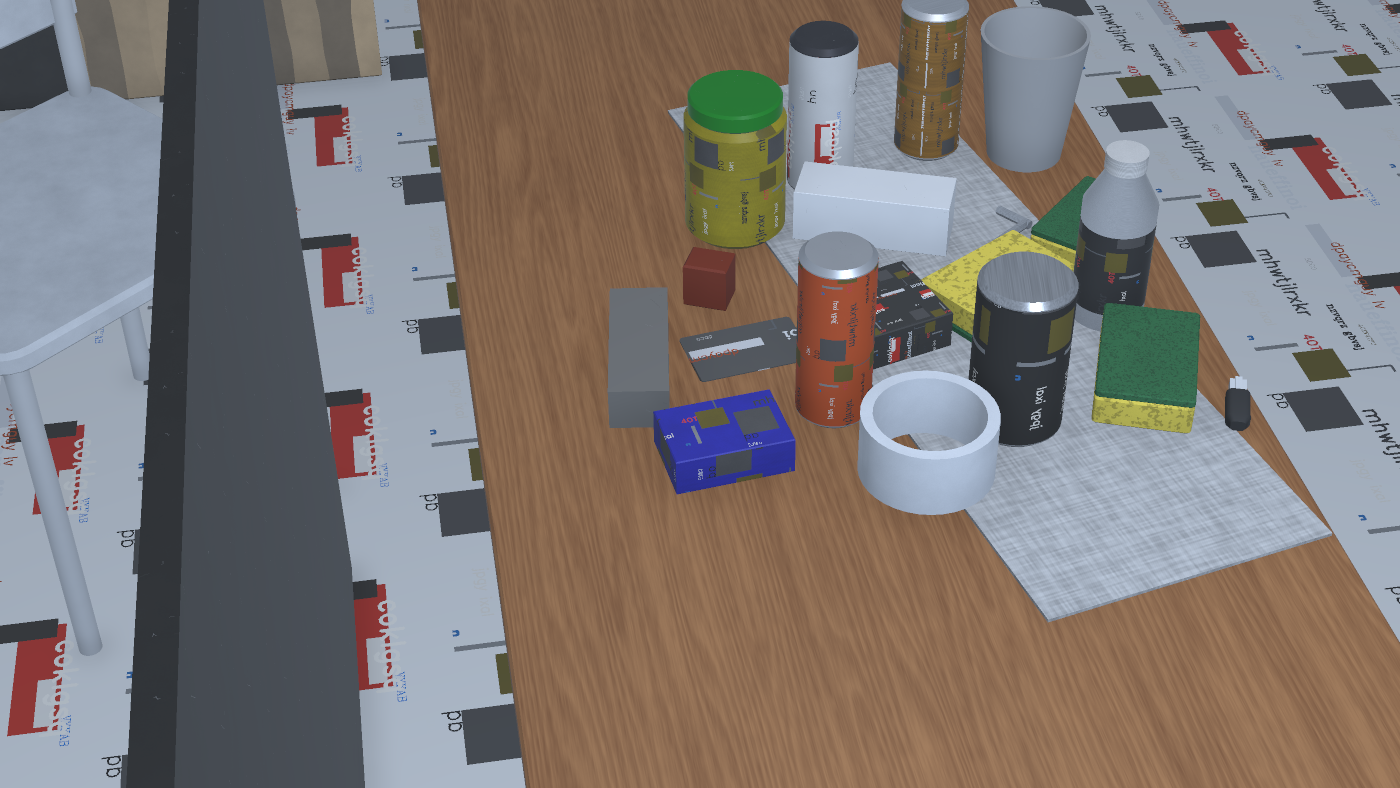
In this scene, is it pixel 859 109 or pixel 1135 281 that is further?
pixel 859 109

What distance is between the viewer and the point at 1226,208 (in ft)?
10.734

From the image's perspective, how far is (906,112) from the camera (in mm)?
1695

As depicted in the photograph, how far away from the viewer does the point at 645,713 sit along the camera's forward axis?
1.252 metres

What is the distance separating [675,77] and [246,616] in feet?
2.442

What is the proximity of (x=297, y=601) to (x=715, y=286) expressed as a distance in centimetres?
43.5

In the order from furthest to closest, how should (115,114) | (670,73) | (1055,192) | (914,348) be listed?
(115,114) → (670,73) → (1055,192) → (914,348)

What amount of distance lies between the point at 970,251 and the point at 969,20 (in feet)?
1.214

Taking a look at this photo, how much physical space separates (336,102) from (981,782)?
256.6 centimetres

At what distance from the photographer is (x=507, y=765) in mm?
2400

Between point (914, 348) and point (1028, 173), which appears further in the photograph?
point (1028, 173)

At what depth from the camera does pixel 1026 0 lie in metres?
3.802

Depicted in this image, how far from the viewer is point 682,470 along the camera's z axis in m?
1.392

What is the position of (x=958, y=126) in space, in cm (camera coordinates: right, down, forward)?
(21.0, -21.8, 171.1)

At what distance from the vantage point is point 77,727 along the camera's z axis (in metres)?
2.452

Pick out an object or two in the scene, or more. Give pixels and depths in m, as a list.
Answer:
- sponge [1147, 368]: 1.454 m

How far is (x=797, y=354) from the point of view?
4.719ft

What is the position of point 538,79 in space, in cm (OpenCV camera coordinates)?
(-14.1, -27.4, 183.2)
